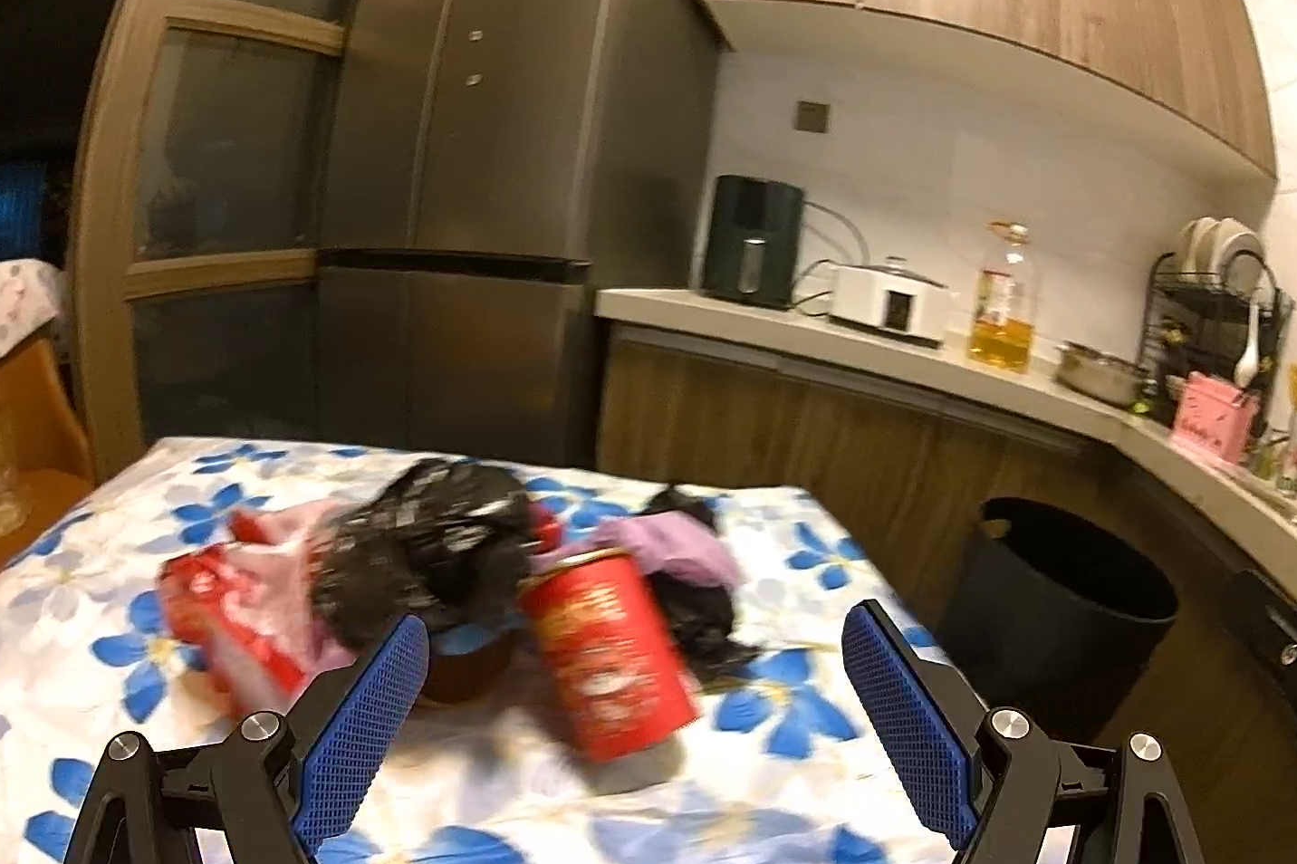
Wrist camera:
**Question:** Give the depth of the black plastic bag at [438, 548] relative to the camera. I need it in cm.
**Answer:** Roughly 19.1cm from the viewpoint.

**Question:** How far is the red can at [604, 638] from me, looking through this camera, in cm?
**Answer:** The camera is 21.4cm from the red can at [604, 638].

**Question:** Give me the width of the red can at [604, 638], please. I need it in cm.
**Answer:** Just about 5.1cm.

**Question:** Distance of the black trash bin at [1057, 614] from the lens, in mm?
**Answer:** The camera is 289mm from the black trash bin at [1057, 614].

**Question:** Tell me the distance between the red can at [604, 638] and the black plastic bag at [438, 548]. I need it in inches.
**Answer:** Around 2.9in.

